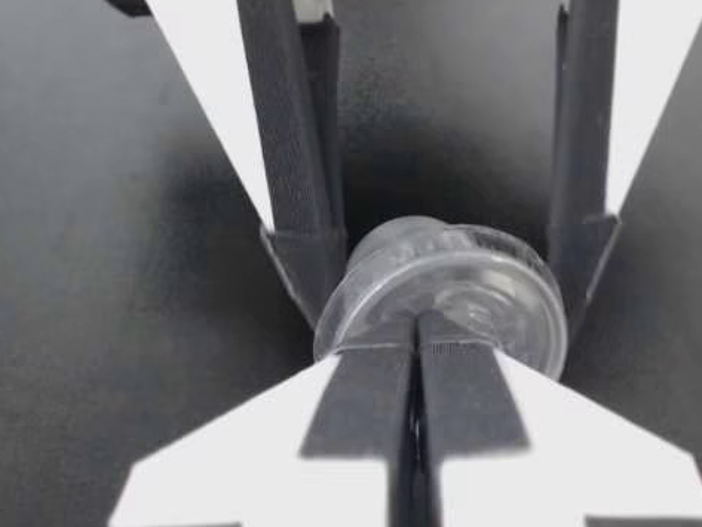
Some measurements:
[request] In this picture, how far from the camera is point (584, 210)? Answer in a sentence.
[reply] Point (584, 210) sits about 0.152 metres away.
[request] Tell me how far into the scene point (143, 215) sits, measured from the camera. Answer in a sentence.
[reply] It's about 0.212 metres away.
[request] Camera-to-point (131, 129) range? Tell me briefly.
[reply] 0.227 metres or so.
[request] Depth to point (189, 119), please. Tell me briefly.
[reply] About 0.229 metres.
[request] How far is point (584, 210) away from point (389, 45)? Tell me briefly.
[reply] ~0.107 metres
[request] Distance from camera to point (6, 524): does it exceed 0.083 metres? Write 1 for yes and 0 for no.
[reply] 1
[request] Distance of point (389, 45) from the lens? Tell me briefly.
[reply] Close to 0.244 metres.
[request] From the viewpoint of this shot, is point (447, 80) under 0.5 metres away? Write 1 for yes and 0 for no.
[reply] 1
